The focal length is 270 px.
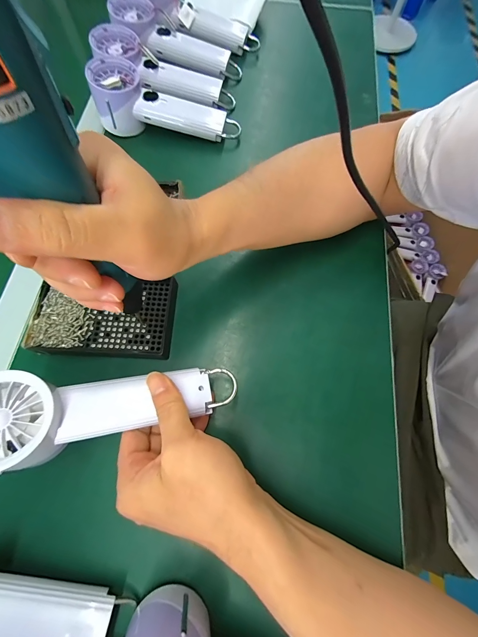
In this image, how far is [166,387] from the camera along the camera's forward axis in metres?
0.208

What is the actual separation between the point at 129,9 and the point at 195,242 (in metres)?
0.475

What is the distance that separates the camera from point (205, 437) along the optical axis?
0.183 meters

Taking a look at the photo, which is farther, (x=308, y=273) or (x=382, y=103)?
(x=382, y=103)

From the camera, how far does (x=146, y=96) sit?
0.351 metres

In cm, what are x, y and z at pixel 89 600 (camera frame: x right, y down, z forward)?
(-11.2, 21.2, 20.1)

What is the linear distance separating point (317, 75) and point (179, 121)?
23.0cm

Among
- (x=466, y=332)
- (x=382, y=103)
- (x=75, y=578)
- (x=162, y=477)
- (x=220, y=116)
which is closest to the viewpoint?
(x=162, y=477)

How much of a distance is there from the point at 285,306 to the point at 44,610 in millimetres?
318

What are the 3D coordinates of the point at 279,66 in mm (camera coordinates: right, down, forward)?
(66, -416, 444)

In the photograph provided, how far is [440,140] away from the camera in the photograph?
0.217 meters

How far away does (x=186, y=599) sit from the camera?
20.5 cm

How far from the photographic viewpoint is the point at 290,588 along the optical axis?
157 mm

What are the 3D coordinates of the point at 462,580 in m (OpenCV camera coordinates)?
(0.292, 0.342, 0.351)

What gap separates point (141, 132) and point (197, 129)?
0.082m

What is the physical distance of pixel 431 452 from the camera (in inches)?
14.43

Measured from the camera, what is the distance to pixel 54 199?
0.366ft

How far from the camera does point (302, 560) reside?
170 millimetres

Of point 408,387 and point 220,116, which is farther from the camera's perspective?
point 408,387

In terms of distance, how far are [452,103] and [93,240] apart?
0.956 ft

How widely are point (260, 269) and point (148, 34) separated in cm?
39.8

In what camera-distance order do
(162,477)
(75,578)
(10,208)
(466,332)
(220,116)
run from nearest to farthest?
(10,208) → (162,477) → (75,578) → (466,332) → (220,116)

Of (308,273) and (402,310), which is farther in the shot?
(402,310)
